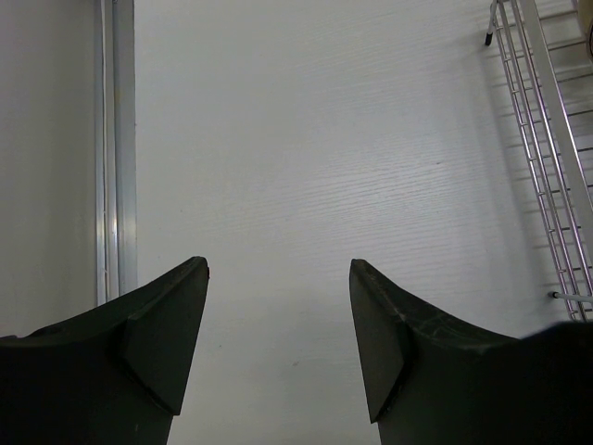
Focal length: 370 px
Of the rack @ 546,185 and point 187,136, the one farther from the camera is point 187,136.
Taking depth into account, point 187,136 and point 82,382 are 14.0in apart.
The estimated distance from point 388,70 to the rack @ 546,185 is 6.9in.
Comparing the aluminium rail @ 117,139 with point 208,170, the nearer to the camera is point 208,170.
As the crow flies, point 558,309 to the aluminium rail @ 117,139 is 18.8in.
